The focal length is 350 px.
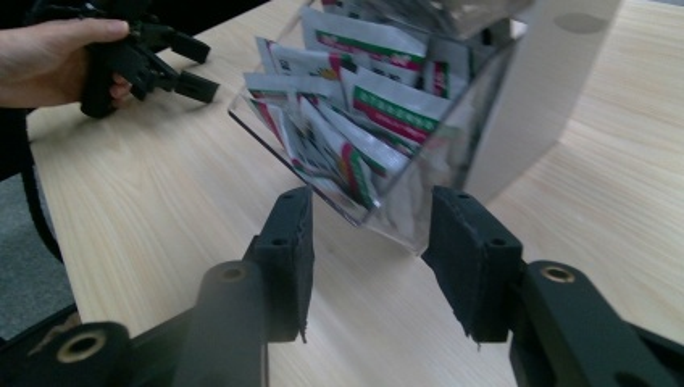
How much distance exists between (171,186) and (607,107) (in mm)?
371

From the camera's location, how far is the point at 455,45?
157 mm

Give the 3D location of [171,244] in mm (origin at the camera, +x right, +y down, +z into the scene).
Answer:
(-126, 38, 260)

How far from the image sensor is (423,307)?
204 mm

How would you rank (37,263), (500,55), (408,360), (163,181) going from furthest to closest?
(37,263)
(163,181)
(408,360)
(500,55)

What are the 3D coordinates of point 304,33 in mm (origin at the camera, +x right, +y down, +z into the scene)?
(-20, -88, 192)

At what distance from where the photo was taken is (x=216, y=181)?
0.972 feet

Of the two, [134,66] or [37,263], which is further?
[37,263]

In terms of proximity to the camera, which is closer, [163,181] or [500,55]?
[500,55]

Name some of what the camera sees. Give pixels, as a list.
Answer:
- clear packet dispenser (379, 121)

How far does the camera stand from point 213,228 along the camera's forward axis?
0.264 meters

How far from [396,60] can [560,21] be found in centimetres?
7.7

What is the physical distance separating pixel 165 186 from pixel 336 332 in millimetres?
199

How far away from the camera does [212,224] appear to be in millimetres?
266

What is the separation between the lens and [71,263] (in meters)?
0.263

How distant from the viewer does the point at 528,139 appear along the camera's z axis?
0.733ft

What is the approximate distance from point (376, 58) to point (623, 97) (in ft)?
0.820

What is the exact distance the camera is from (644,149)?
0.255m
